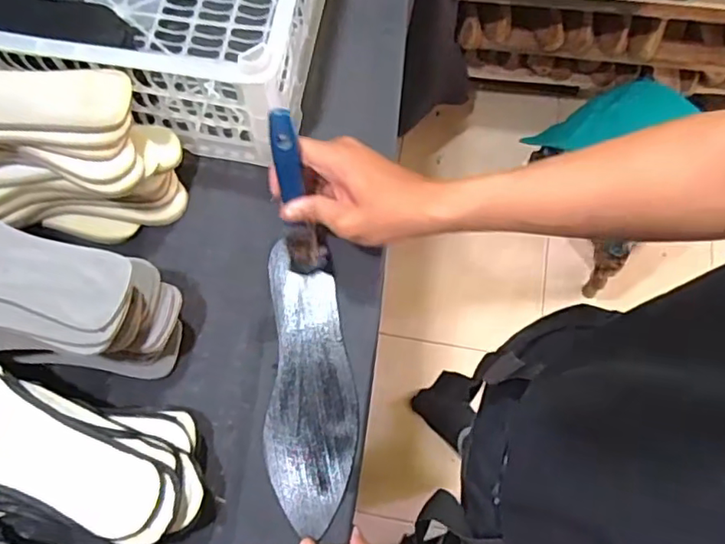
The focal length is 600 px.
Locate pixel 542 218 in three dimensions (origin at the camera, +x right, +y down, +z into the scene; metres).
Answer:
(0.132, -0.039, 0.443)

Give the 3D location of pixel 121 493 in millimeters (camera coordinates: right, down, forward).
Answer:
(-174, 160, 428)

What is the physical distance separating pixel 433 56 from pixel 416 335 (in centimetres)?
61.8

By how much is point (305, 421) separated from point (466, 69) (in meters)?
1.04

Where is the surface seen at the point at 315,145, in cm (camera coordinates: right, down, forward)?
(-3.6, -9.8, 46.4)

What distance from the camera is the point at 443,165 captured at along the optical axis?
1582mm

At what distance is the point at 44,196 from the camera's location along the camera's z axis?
20.90 inches

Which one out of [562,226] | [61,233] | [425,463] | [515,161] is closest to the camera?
[562,226]

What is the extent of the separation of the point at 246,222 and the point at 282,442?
0.681 feet

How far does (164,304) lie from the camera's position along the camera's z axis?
48.1 centimetres

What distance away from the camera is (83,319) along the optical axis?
16.45 inches

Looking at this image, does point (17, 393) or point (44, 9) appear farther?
point (44, 9)

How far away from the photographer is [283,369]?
1.736ft

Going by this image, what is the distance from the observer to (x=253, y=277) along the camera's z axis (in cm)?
55.7

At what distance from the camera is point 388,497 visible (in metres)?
1.28

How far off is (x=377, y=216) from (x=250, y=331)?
0.17m

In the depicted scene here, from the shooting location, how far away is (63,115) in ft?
1.50

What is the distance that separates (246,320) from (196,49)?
0.30 m

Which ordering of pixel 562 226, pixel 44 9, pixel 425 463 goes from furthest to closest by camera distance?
pixel 425 463
pixel 44 9
pixel 562 226

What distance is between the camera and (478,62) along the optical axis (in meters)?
1.39

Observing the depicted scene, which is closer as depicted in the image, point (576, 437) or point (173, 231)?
point (576, 437)

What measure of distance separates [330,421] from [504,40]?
0.98 metres

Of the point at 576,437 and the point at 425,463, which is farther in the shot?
the point at 425,463
